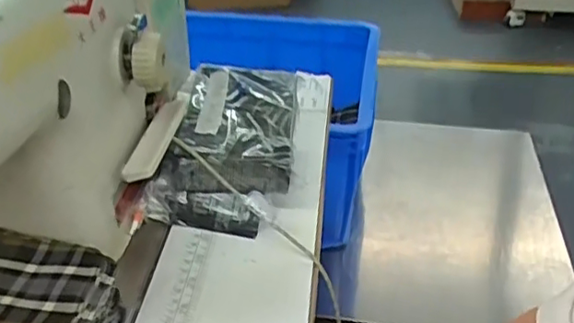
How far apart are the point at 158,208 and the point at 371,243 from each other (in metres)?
0.403

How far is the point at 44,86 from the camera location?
35.8cm

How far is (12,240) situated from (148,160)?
106 millimetres

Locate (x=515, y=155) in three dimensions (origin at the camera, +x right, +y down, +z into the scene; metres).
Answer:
(0.368, -0.010, 1.001)

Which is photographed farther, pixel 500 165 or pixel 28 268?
pixel 500 165

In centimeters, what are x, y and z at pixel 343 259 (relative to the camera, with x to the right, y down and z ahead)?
(7.4, 12.8, 81.3)

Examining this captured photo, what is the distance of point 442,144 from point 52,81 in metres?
0.776

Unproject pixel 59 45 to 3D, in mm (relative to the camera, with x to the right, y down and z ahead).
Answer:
(-136, -69, 371)

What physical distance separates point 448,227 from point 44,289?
2.178ft

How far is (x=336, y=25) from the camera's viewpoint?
3.117ft

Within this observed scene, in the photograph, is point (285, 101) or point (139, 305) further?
point (285, 101)

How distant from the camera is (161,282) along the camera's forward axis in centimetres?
44.8

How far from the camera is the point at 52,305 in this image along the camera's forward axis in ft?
1.215

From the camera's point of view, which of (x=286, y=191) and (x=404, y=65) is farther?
(x=404, y=65)

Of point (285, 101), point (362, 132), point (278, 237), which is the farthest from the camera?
point (362, 132)

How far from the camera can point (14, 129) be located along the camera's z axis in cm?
34.2

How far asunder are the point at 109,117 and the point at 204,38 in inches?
23.33

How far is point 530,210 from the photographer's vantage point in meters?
0.932

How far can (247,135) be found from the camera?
0.500 m

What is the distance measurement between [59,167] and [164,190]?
10.3 centimetres

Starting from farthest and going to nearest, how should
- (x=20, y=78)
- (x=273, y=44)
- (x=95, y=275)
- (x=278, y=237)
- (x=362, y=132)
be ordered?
(x=273, y=44) → (x=362, y=132) → (x=278, y=237) → (x=95, y=275) → (x=20, y=78)

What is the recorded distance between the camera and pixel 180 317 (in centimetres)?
42.3

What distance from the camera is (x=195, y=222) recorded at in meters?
0.497
